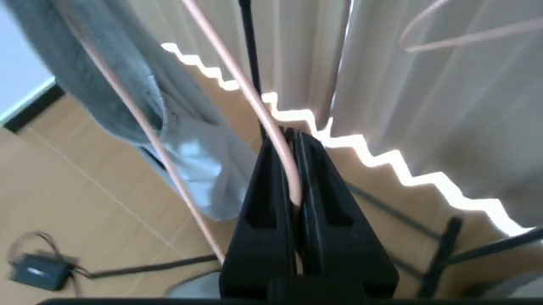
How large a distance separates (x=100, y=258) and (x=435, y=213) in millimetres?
1270

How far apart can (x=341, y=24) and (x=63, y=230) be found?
1.286 m

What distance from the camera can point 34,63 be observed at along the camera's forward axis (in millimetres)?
1428

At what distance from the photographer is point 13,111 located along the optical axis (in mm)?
1429

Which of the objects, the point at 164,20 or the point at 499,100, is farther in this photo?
the point at 164,20

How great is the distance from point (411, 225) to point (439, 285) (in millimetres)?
202

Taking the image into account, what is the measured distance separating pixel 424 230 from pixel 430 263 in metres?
0.108

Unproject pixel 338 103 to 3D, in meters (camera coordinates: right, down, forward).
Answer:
(0.248, -0.179, 0.999)

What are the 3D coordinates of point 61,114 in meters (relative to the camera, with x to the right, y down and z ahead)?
(-1.054, -0.192, 1.367)

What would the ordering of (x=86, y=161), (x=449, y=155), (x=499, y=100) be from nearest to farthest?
1. (x=499, y=100)
2. (x=449, y=155)
3. (x=86, y=161)

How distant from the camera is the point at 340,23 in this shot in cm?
72.0

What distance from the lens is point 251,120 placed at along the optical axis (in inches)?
49.23

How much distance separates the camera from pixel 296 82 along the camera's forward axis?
1.009 m

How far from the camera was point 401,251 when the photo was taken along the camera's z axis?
0.954 meters

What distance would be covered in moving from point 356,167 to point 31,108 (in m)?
1.638

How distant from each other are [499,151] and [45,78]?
2092 millimetres

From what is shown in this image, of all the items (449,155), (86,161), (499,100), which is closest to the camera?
(499,100)

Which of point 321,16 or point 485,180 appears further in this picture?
point 485,180

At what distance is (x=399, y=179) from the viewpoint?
3.481 feet

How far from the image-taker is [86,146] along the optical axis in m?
1.269

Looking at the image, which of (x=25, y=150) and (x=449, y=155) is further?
(x=25, y=150)

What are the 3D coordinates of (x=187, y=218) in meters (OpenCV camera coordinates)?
(-0.330, 0.258, 1.083)

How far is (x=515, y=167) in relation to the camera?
850 millimetres
